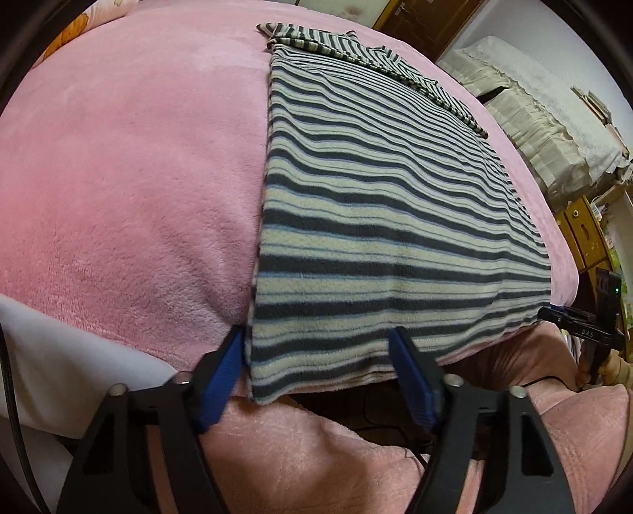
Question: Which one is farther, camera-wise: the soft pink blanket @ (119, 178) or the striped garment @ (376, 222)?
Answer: the striped garment

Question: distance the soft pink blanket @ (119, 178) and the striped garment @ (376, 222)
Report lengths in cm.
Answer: 13.5 cm

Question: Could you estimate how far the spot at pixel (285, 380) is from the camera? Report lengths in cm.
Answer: 9.9 cm

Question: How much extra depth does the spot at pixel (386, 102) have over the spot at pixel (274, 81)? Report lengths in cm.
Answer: 6.4 cm

